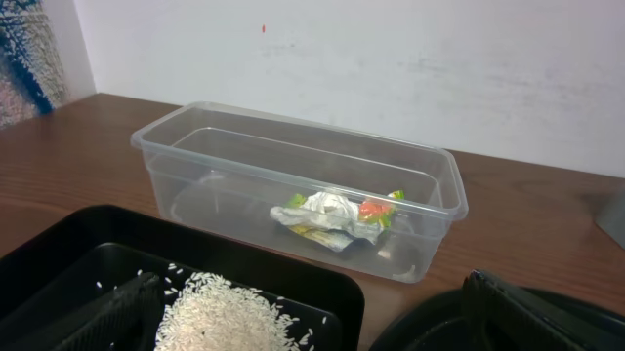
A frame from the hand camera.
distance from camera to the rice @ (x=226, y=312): 26.8cm
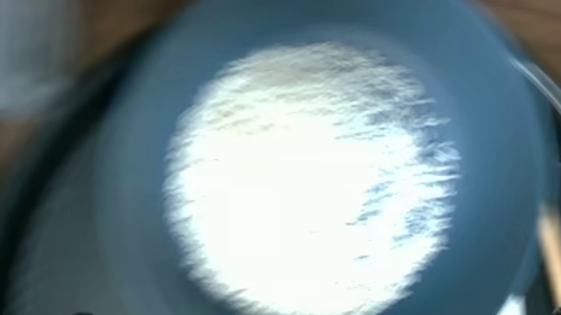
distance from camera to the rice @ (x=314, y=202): 24.5cm
